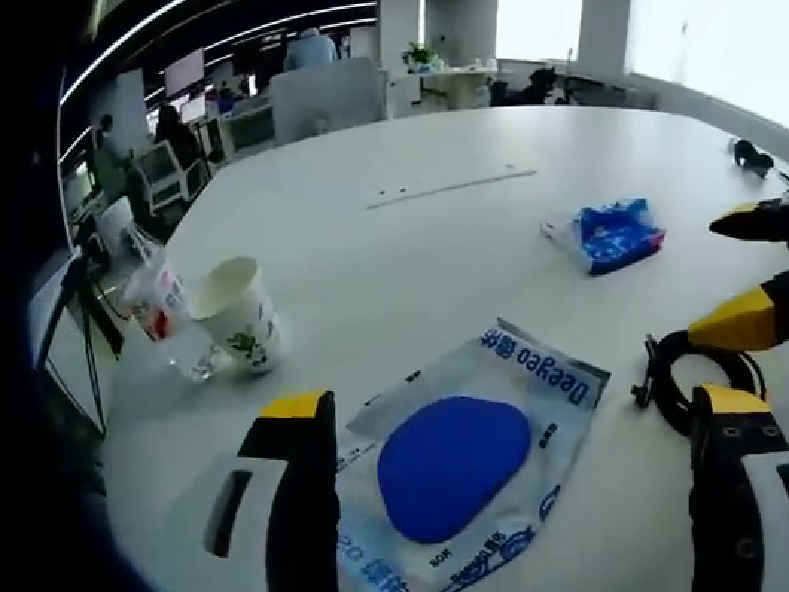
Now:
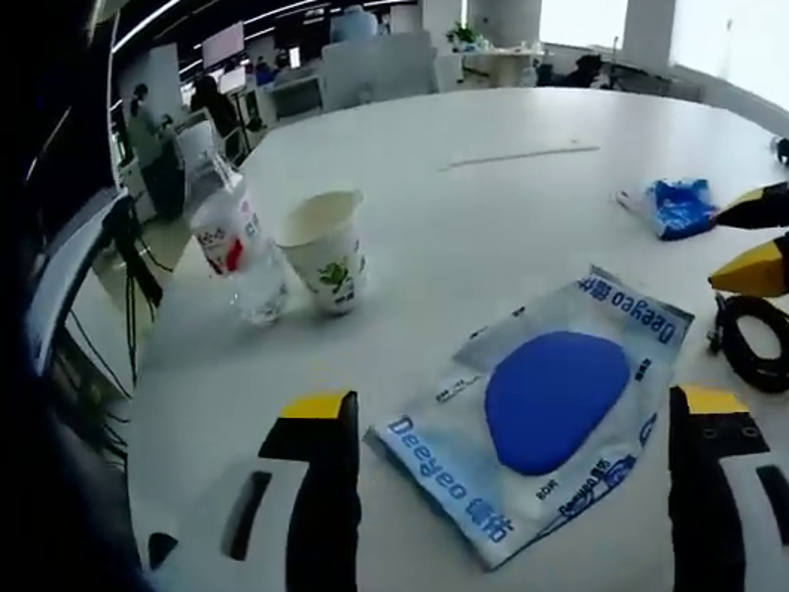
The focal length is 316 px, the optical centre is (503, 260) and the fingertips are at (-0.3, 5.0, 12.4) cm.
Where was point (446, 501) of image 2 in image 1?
[343, 562]
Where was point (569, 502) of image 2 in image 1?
[461, 571]
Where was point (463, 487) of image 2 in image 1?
[360, 549]
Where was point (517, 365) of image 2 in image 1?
[411, 433]
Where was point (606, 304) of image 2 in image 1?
[511, 362]
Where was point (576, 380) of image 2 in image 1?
[470, 449]
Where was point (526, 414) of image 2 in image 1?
[417, 484]
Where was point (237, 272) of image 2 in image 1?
[168, 338]
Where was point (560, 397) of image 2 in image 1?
[452, 468]
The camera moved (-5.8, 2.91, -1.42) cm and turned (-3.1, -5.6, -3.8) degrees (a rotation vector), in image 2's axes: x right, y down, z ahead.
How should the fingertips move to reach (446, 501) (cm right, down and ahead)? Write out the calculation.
Match in image 1: (343, 562)
Lens distortion: too large to triangulate
Estimated depth ≈ 12.3 cm
Right of the camera ≈ -2.9 cm
Down from the camera ≈ 12.2 cm
From the fingertips = (right, down, depth) − fingertips = (-2.9, 12.2, 12.3) − (-0.3, 5.0, 12.4) = (-2.6, 7.2, -0.1) cm
Would closing now pinch that exact spot? no
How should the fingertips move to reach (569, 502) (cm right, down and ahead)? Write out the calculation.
Match in image 1: (461, 571)
Lens distortion: too large to triangulate
Estimated depth ≈ 13.2 cm
Right of the camera ≈ 3.6 cm
Down from the camera ≈ 13.1 cm
From the fingertips = (right, down, depth) − fingertips = (3.6, 13.1, 13.2) − (-0.3, 5.0, 12.4) = (3.9, 8.1, 0.8) cm
Would closing now pinch that exact spot? no
